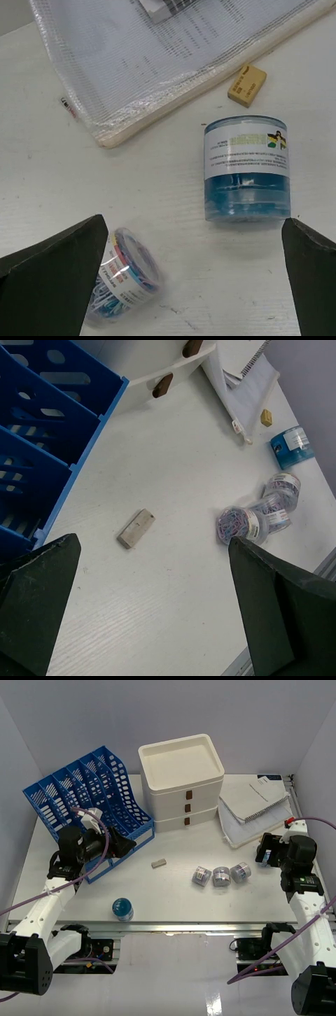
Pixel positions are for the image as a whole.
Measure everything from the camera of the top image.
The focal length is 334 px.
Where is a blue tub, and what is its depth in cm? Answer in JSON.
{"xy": [245, 169], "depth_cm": 22.6}
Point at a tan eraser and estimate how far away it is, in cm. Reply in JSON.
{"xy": [247, 84], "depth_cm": 29.0}
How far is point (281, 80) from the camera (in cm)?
29.9
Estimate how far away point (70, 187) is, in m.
0.30
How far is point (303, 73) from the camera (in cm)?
29.9
